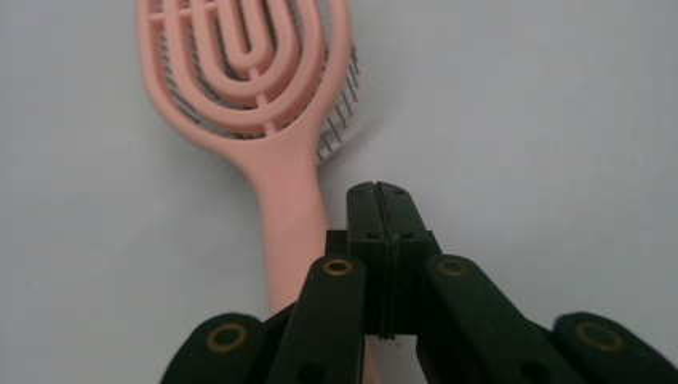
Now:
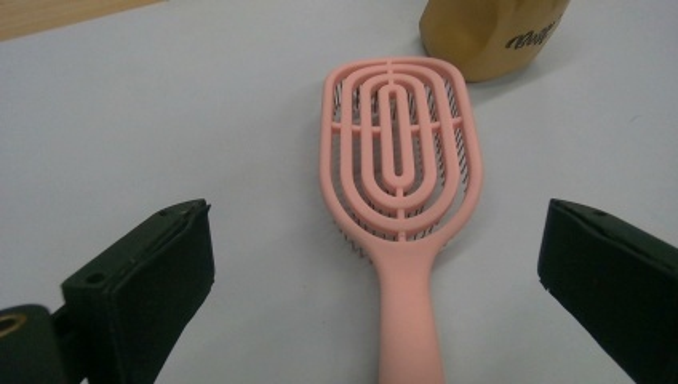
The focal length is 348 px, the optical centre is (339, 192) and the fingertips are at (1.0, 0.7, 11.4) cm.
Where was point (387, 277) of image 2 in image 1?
[259, 183]
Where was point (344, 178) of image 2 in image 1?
[179, 80]
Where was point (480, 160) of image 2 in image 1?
[341, 1]
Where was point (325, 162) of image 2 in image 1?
[148, 66]
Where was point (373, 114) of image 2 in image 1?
out of view
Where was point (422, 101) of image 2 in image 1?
out of view
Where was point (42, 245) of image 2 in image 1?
out of view
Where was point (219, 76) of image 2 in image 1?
out of view
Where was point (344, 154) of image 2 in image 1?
[173, 49]
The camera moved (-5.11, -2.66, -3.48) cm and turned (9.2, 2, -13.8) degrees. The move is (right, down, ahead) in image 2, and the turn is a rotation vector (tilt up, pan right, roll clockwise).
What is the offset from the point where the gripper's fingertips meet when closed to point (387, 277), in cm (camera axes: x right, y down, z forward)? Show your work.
In image 1: (259, 183)
Lens distortion: small
With the camera's turn undone = (259, 183) rotated by (-9.2, -2, 13.8) degrees = (244, 218)
Disparity in x = 244 - 387 = -143 px
Pixels from centre = 244 - 339 = -95 px
Depth = (focal length * move right - pixels from centre * move ahead) / disparity = (348 * (-5.11) - (-95) * (-3.48)) / (-143) = (-1778.28 - 330.6) / (-143) = -2108.88 / (-143) = 14.7 cm
Right of the camera = (x - centre x) * depth / focal length = (387 - 339) * 14.7 / 348 = 2.0 cm
Down from the camera = (y - centre y) * depth / focal length = (277 - 192) * 14.7 / 348 = 3.6 cm
From the fingertips = (right, down, depth) - fingertips = (2.0, 3.6, 14.7) - (1.0, 0.7, 11.4) = (1.0, 2.9, 3.3) cm
Would closing now pinch that exact spot? no
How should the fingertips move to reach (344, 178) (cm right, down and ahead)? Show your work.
In image 1: (179, 80)
Lens distortion: small
With the camera's turn undone = (179, 80) rotated by (-9.2, -2, 13.8) degrees = (196, 103)
Disparity in x = 196 - 344 = -148 px
Pixels from centre = 196 - 339 = -143 px
Depth = (focal length * move right - pixels from centre * move ahead) / disparity = (348 * (-5.11) - (-143) * (-3.48)) / (-148) = (-1778.28 - 497.64) / (-148) = -2275.92 / (-148) = 15.4 cm
Right of the camera = (x - centre x) * depth / focal length = (344 - 339) * 15.4 / 348 = 0.2 cm
Down from the camera = (y - centre y) * depth / focal length = (178 - 192) * 15.4 / 348 = -0.6 cm
From the fingertips = (right, down, depth) - fingertips = (0.2, -0.6, 15.4) - (1.0, 0.7, 11.4) = (-0.8, -1.3, 4.0) cm
Would closing now pinch that exact spot? no
